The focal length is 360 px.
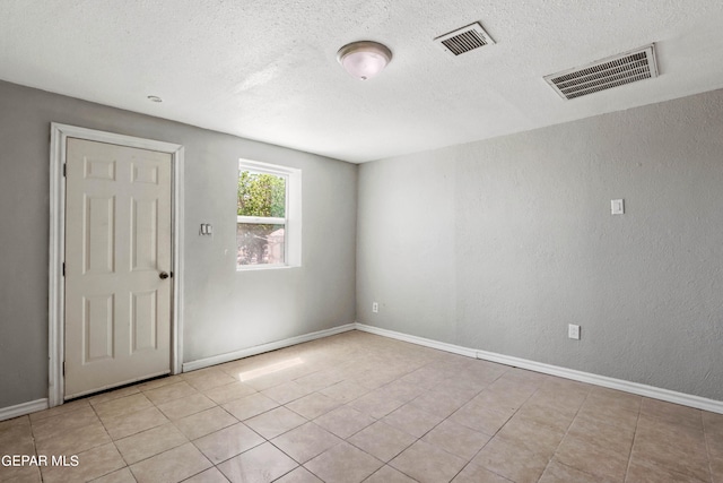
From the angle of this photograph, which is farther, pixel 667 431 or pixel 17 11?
pixel 667 431

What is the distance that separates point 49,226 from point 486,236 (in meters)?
3.81

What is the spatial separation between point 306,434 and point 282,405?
1.56 ft

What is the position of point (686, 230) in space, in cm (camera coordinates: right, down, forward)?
(248, -9, 272)

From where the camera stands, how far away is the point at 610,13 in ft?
5.70

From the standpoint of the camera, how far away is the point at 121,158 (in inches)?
117

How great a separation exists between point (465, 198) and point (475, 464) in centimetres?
264

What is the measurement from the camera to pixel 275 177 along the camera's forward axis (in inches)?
169

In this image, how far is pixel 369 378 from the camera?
10.6ft

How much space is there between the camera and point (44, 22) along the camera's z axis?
1.82m

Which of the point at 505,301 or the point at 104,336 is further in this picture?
the point at 505,301

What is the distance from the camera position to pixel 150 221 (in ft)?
10.4

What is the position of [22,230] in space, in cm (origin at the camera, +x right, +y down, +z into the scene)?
(-241, -8, 254)

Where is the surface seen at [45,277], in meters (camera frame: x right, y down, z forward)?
(-2.33, 0.27, 2.63)

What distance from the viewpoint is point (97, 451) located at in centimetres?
209

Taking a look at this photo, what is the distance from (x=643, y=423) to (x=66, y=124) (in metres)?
4.66

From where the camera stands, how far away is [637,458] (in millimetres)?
2037

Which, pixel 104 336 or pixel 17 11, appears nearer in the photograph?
pixel 17 11

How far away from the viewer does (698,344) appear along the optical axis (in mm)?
2676

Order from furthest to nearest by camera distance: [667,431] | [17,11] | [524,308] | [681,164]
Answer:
1. [524,308]
2. [681,164]
3. [667,431]
4. [17,11]

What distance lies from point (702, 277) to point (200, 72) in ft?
12.7

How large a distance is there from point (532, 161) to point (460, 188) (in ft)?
2.55

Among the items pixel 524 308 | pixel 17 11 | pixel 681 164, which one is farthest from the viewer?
pixel 524 308
